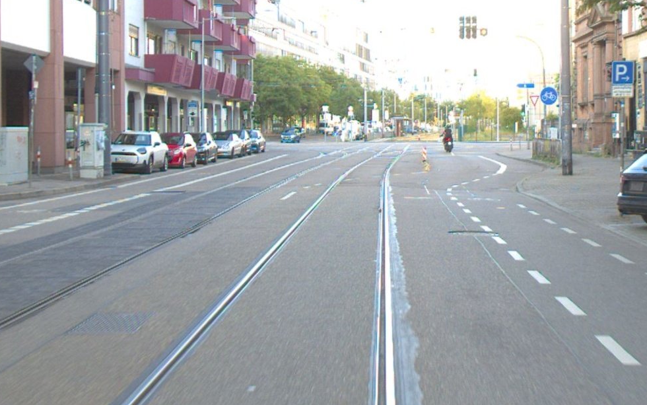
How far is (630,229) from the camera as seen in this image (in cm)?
1738

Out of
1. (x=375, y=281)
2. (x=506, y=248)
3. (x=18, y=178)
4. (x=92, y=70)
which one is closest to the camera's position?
(x=375, y=281)

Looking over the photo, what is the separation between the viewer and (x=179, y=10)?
162 ft

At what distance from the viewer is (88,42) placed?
1593 inches

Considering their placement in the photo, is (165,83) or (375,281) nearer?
(375,281)

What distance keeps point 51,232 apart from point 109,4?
68.0 ft

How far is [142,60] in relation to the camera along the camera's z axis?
48.9m

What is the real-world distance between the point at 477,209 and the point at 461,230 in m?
5.02

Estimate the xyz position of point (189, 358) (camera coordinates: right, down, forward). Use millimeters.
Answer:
(-898, 1004, 7451)

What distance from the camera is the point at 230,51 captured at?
68.0m

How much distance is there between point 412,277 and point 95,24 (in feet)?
107

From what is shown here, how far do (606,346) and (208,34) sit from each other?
1993 inches

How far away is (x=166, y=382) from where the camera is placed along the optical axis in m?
6.75

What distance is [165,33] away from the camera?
2111 inches

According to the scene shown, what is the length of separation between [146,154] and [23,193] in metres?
12.6

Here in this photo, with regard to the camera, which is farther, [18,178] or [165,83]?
[165,83]

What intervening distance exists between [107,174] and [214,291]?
2704cm

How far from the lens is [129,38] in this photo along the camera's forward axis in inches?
1824

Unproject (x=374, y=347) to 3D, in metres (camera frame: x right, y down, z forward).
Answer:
(0.36, 0.97, 7.56)

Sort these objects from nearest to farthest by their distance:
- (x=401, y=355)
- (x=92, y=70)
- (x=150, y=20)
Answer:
1. (x=401, y=355)
2. (x=92, y=70)
3. (x=150, y=20)

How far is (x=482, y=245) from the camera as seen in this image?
47.6ft

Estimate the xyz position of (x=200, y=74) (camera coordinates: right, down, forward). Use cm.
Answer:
(-646, -645, 5663)

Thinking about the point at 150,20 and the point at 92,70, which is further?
the point at 150,20
